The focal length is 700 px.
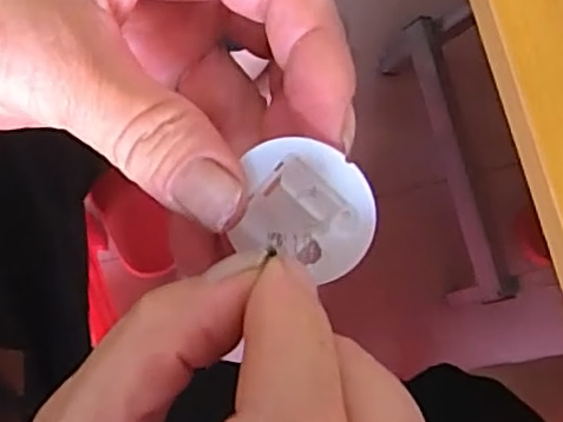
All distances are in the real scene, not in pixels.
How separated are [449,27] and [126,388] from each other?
0.64m

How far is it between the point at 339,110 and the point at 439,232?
629mm

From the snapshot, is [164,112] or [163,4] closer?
[164,112]

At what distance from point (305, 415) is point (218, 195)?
0.05 m

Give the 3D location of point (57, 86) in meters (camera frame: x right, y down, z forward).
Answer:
(-0.045, -0.025, 0.139)

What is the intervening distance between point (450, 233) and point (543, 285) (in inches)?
4.72

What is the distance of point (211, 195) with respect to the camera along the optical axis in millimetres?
143

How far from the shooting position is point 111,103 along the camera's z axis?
0.14 meters

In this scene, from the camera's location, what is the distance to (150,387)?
134 mm

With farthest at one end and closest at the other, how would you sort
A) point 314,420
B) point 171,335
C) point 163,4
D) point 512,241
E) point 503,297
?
point 512,241
point 503,297
point 163,4
point 171,335
point 314,420

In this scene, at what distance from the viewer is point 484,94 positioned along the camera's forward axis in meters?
0.73

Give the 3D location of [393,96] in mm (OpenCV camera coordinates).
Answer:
(123, -126, 778)

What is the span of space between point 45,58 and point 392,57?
662 mm

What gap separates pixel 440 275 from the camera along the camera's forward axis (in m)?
0.74

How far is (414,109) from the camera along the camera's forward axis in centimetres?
77.0

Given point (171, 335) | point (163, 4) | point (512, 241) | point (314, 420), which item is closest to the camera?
point (314, 420)

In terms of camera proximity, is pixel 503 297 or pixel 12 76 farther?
pixel 503 297

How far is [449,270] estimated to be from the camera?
73.8 cm

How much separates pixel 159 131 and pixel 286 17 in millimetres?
37

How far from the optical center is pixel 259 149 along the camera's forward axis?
0.15 meters

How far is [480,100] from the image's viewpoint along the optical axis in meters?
0.73

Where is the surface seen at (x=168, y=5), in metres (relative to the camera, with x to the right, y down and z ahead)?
(-0.028, -0.051, 0.174)

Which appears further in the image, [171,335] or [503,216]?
[503,216]
